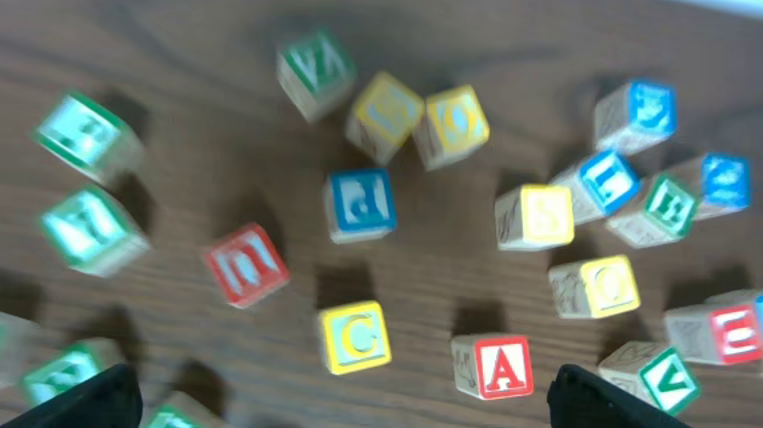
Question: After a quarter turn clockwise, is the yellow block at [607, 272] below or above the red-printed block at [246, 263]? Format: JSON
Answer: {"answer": "below"}

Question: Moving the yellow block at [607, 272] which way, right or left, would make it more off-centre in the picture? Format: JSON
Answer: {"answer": "right"}

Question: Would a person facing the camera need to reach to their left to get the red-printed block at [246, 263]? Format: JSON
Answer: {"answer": "no"}

